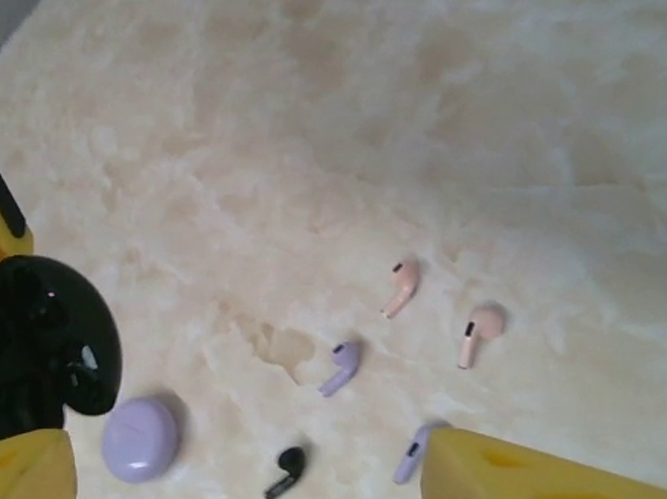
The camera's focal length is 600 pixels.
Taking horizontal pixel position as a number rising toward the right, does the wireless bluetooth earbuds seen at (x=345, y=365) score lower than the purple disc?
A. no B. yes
A.
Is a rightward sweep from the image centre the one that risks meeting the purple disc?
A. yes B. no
B.
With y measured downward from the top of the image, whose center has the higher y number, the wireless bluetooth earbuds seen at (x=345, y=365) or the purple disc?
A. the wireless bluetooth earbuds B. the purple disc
B.
